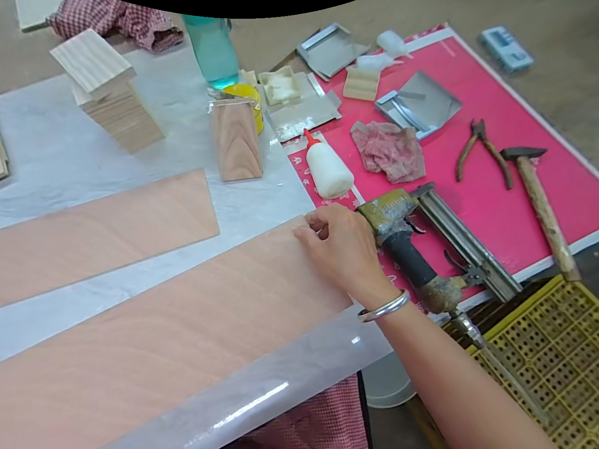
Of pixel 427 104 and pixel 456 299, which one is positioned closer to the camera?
pixel 456 299

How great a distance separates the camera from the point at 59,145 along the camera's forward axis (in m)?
0.53

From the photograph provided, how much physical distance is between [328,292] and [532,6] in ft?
3.06

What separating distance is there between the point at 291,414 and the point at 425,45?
819 mm

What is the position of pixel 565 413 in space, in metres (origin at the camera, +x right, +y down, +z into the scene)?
(0.679, 0.483, 0.676)

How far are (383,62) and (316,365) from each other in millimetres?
629

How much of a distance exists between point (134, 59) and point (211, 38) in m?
0.25

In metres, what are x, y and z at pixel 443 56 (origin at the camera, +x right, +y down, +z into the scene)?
(0.332, -0.388, 0.609)

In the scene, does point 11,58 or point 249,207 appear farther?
point 11,58

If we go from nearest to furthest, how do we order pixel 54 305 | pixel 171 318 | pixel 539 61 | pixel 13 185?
pixel 171 318, pixel 54 305, pixel 13 185, pixel 539 61

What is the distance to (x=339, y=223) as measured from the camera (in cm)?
30.2

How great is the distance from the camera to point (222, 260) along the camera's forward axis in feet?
1.17

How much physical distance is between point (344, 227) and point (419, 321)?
0.12 meters

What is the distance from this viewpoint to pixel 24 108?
562mm

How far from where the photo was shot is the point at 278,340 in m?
0.32

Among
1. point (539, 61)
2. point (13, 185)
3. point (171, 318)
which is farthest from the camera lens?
point (539, 61)

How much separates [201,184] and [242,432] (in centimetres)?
39.3

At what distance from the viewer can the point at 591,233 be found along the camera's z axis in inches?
19.50

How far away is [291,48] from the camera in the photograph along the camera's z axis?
633 millimetres

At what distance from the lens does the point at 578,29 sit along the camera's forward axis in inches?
23.83

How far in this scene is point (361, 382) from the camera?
48.2 cm

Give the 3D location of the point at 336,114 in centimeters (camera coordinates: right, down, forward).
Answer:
(7.8, -23.1, 55.6)

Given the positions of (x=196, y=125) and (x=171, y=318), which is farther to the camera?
(x=196, y=125)
